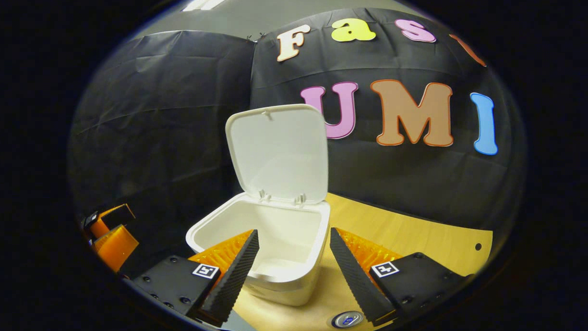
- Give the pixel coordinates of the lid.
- (276, 152)
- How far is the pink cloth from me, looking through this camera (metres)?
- Not visible
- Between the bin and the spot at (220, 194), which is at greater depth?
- The spot at (220, 194)
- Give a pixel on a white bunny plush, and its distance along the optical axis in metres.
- Not found
